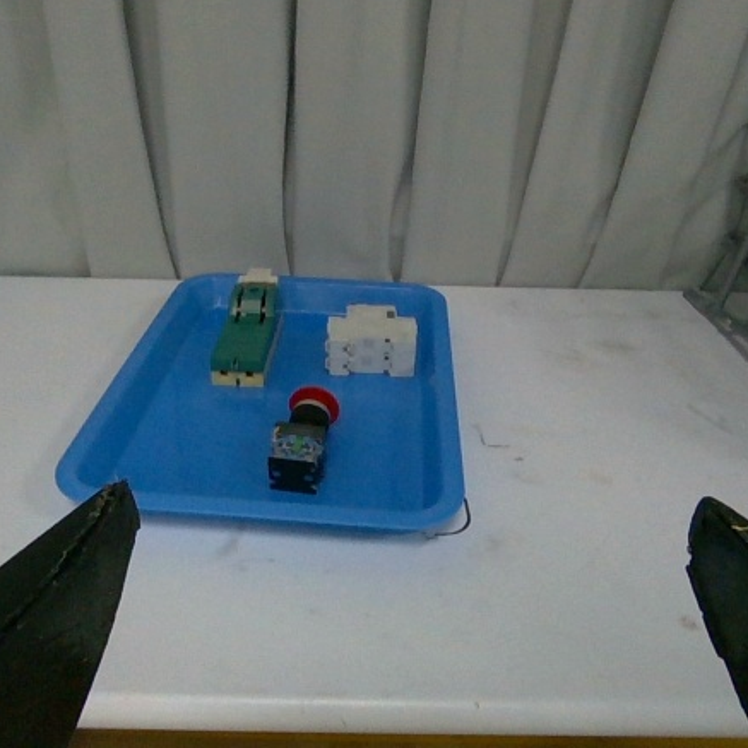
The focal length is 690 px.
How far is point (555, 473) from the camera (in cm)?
49.0
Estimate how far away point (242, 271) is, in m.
0.721
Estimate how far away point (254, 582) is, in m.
0.401
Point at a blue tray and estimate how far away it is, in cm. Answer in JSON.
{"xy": [187, 439], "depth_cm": 51.0}
